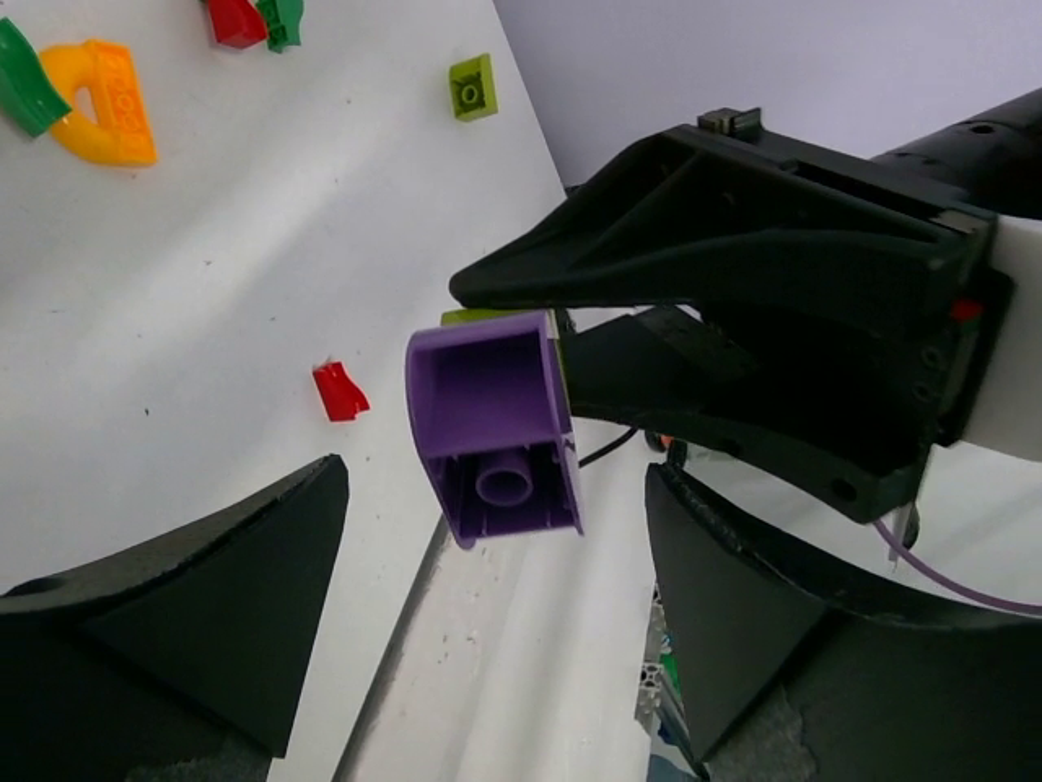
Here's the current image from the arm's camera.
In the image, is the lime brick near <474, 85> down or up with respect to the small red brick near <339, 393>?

up

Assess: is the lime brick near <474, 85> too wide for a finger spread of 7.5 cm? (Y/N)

N

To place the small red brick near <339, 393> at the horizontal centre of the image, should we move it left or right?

right

